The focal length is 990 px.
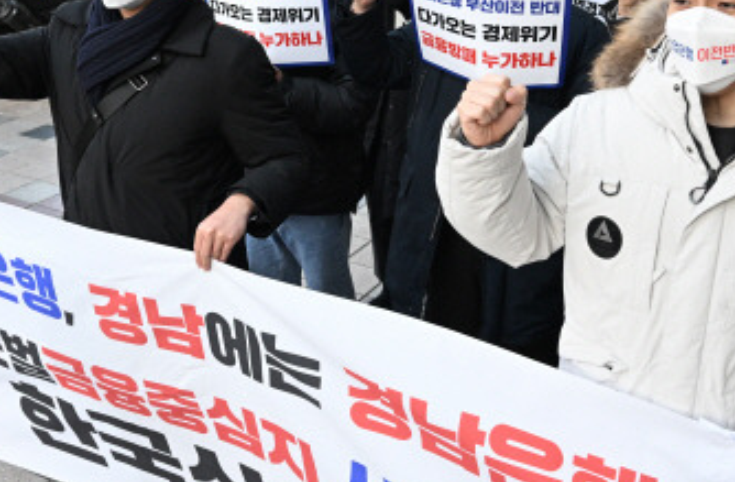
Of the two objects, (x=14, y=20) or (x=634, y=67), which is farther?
(x=14, y=20)

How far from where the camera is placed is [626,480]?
187 centimetres

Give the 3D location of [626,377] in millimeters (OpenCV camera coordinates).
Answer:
(521, 273, 2024)

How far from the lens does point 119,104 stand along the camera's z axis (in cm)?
250

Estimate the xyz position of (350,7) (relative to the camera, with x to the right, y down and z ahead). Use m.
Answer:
(-0.06, -0.82, 3.44)

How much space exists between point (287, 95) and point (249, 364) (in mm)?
1345

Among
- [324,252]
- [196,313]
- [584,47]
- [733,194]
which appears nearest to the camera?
[733,194]

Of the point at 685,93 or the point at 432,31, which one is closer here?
the point at 685,93

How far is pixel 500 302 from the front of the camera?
295 cm

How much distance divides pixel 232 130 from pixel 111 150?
1.03 ft

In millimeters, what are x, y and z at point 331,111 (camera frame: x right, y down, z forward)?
(-126, -453, 3430)

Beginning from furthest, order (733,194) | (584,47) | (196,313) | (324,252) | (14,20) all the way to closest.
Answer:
(14,20), (324,252), (584,47), (196,313), (733,194)

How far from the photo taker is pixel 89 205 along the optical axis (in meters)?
2.64

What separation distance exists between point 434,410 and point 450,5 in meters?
1.54

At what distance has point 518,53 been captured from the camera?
304 centimetres

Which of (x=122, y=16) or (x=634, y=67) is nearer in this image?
(x=634, y=67)

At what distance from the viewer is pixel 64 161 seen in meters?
2.75

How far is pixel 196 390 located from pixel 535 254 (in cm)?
95

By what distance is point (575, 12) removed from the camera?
10.3 feet

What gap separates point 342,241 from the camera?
12.1ft

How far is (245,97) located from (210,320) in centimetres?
57

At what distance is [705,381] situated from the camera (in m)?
1.94

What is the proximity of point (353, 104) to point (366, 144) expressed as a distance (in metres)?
0.41
